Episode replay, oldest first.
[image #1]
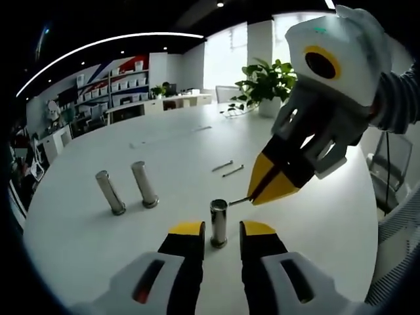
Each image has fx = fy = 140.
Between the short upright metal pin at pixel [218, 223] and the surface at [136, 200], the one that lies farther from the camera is the surface at [136, 200].
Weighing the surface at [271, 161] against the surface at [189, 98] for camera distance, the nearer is the surface at [271, 161].
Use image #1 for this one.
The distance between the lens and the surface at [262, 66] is 616 mm.
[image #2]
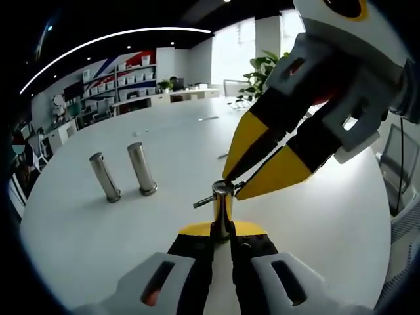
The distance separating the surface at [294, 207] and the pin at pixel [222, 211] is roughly 104 mm.
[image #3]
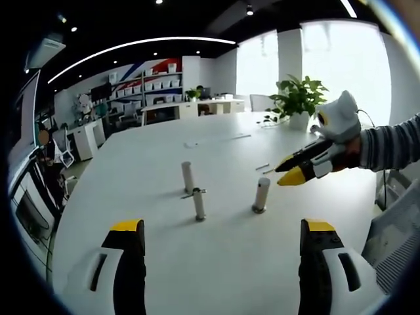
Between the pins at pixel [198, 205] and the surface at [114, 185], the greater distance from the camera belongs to the surface at [114, 185].
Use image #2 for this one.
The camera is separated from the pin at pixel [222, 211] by 91 mm.
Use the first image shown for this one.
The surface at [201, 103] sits 3097 mm from the camera.
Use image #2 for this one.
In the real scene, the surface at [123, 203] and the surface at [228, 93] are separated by 1614 mm, point to point.
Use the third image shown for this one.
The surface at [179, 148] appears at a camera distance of 497 mm.
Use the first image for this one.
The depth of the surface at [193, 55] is 3900 mm.
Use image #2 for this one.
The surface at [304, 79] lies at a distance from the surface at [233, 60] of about 3871 mm.
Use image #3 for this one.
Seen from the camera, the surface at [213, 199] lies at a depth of 265 mm.
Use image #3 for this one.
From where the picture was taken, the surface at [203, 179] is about 327 mm away.
